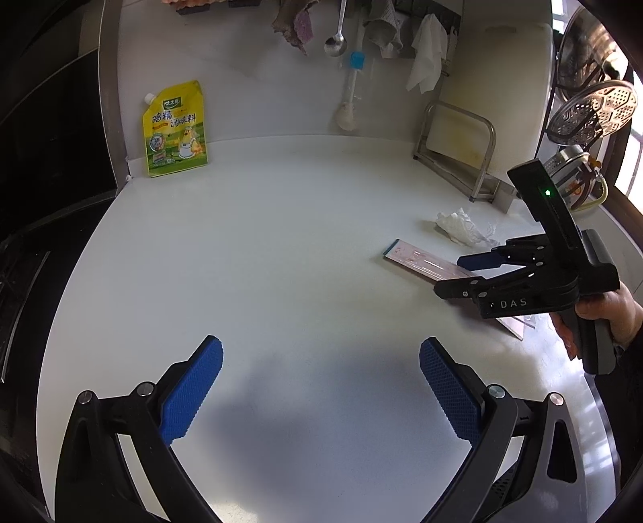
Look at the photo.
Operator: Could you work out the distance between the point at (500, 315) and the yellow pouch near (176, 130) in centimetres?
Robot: 53.6 centimeters.
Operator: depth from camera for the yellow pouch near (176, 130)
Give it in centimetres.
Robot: 34.5 centimeters.
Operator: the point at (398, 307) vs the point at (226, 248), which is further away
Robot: The point at (226, 248).
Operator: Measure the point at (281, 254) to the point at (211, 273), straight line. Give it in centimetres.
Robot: 7.2 centimeters.
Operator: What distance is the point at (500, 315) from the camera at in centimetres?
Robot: 14.6 centimeters.
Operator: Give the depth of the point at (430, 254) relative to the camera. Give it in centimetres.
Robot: 26.8 centimeters.
